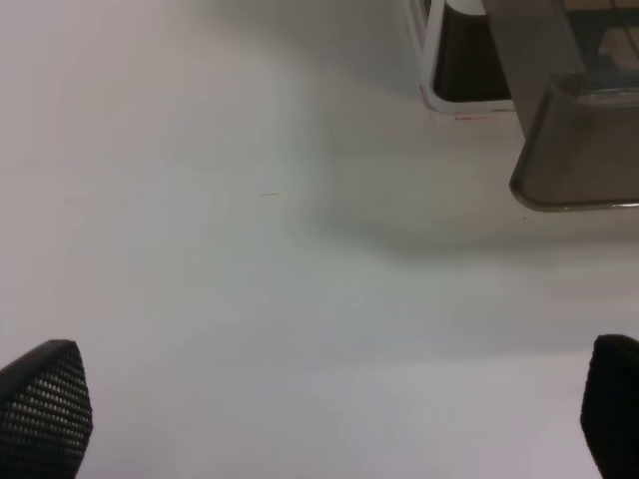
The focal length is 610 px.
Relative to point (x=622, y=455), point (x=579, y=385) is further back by 17.9 cm.
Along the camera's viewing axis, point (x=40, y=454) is 10.4 cm out.
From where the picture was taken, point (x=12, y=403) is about 9.6 cm away.
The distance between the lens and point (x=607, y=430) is 11.1 cm.
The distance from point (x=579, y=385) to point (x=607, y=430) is 19.0 cm.
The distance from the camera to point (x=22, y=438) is 9.9 cm.
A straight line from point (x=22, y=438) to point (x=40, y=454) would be 0.7 cm long.
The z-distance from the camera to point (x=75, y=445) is 11.6 cm.
